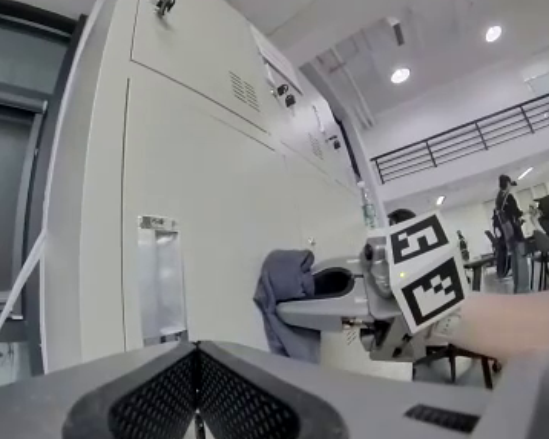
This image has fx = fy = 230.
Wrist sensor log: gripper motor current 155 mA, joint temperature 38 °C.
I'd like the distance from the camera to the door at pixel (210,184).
Somewhere near 24.4 cm.

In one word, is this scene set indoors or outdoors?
Indoors

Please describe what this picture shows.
A wide-angle view from a gripper shows tall pale metal cabinets, a bunched dark cloth beside another gripper bearing black-and-white square markers, and people in the background.

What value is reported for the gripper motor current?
The reported gripper motor current is 155 mA.

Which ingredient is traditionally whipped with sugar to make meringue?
Egg whites

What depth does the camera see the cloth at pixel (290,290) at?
Maybe 25.4 cm.

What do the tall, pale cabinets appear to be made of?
They appear to be made of painted metal.

